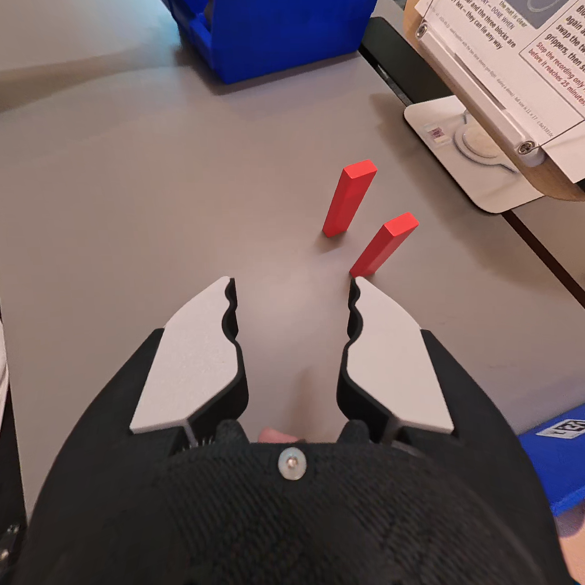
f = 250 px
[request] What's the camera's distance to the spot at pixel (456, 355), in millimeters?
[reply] 262mm
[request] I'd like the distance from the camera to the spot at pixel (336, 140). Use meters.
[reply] 0.361m
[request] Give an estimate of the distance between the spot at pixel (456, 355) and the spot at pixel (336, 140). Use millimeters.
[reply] 326mm
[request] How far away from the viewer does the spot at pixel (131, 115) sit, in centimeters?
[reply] 33.5cm
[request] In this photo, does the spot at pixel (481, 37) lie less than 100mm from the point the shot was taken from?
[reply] no
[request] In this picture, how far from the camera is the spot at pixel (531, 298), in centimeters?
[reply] 29.8cm
